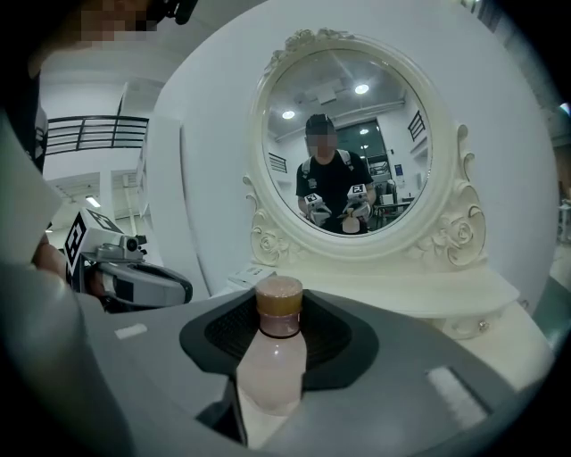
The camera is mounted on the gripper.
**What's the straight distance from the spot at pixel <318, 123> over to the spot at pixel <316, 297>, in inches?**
Around 16 in

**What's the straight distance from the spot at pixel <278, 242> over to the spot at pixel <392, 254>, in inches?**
Around 12 in

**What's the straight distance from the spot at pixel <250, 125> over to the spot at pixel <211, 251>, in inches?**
Around 27 in

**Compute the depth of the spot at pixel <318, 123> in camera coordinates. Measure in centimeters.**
Around 31 cm

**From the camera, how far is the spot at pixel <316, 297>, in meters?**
Around 0.08 m

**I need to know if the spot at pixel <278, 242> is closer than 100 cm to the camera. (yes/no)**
Yes

